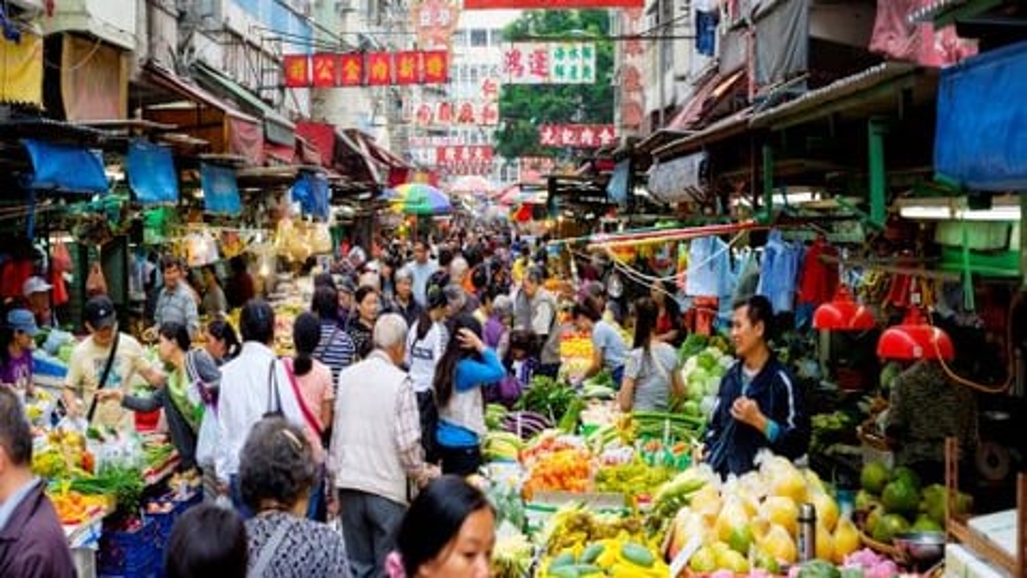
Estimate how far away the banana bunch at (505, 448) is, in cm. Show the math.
Endpoints: (480, 446), (524, 446)
Actual size: about 33.7 cm
Size in the image = 524 - 480 = 44 px
Focal length: about 1320 px
Distance = focal length * actual size / size in the image = 1320 * 33.7 / 44 = 1011.0 cm
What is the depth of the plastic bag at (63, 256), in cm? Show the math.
Endpoints: (56, 241), (66, 272)
Actual size: about 35.2 cm
Size in the image = sqrt((66 - 56)^2 + (272 - 241)^2) = 33 px
Distance = focal length * actual size / size in the image = 1320 * 35.2 / 33 = 1408.0 cm
